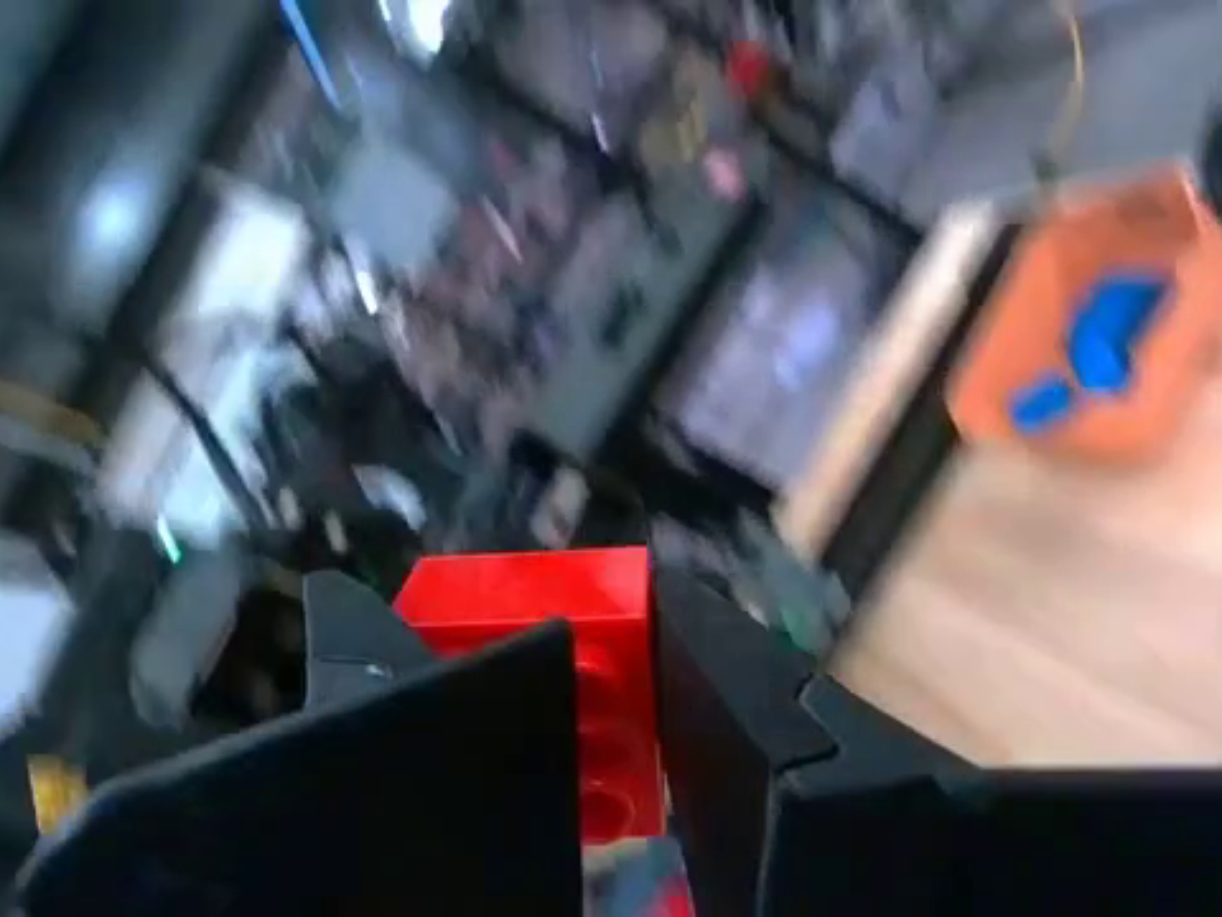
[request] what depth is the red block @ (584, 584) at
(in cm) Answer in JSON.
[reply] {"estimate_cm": 10.2}
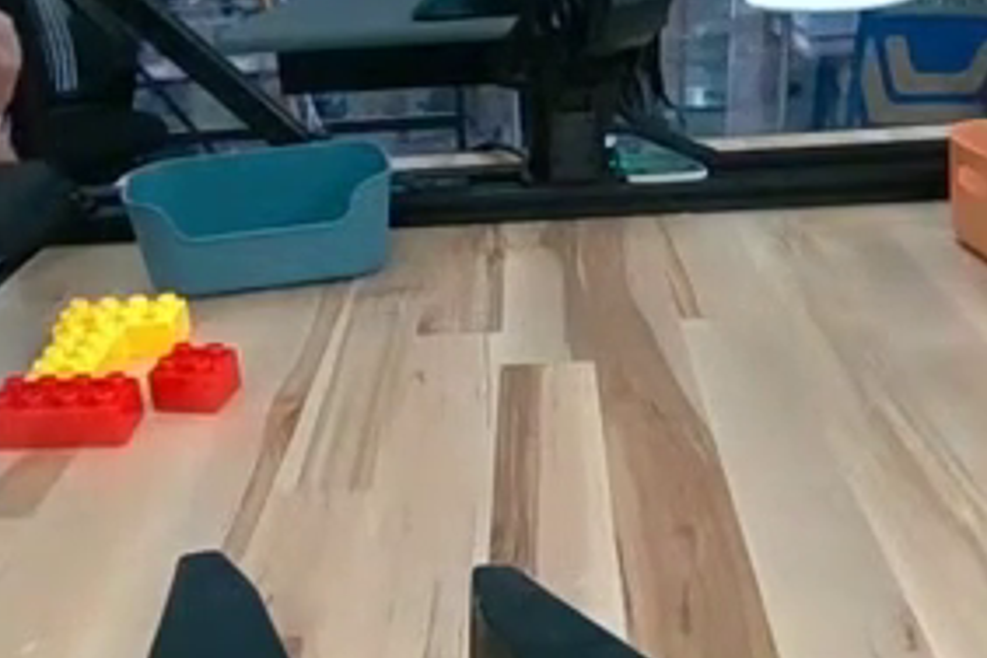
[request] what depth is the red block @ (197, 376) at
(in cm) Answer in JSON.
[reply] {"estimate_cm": 51.8}
